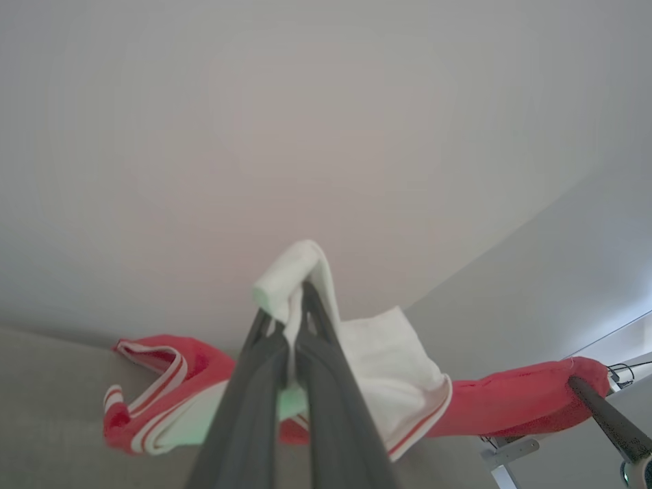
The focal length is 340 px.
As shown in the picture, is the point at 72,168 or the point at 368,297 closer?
the point at 72,168

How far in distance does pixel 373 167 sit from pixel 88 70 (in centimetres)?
29.2

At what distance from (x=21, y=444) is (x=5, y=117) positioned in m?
0.257

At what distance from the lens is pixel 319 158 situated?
0.373 m

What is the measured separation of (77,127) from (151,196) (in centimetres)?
8.9

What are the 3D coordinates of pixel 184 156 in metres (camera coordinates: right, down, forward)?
(-0.140, -0.088, 0.324)

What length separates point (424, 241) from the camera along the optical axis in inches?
20.36

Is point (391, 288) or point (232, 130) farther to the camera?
point (391, 288)

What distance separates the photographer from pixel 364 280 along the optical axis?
0.531 meters

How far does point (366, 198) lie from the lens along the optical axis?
42.9 cm

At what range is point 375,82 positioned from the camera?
33.9 centimetres

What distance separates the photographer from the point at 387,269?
0.531 m

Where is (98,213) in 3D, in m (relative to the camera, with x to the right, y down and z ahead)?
(-0.236, -0.033, 0.328)

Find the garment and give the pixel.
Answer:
(392, 368)

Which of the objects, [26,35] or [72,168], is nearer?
[26,35]

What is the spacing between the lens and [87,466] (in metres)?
0.168

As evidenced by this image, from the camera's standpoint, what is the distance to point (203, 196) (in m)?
0.357

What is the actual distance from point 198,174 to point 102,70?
0.390ft
